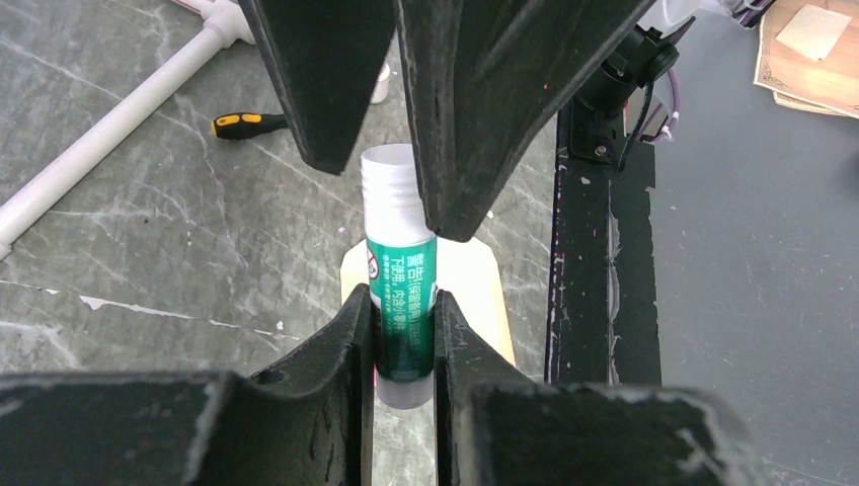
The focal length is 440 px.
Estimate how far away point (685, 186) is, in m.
0.538
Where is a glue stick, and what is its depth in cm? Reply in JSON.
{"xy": [401, 240], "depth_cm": 11.0}
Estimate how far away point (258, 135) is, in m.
0.479
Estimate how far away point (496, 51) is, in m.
0.080
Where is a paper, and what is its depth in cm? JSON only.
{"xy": [809, 34], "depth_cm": 67.5}
